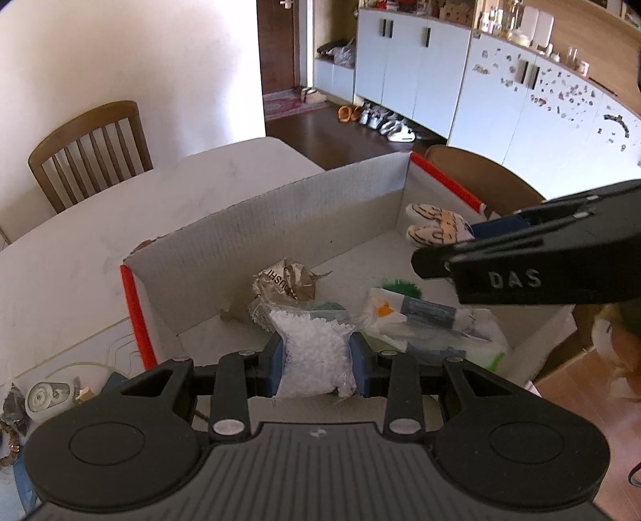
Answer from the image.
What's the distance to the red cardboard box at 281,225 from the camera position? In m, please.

0.25 metres

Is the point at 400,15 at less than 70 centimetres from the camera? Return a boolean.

False

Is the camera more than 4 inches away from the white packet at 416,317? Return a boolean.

True

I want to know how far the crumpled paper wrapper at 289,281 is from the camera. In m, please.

0.23 metres

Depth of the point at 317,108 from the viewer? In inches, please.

97 inches

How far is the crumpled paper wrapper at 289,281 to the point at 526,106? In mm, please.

1695 millimetres

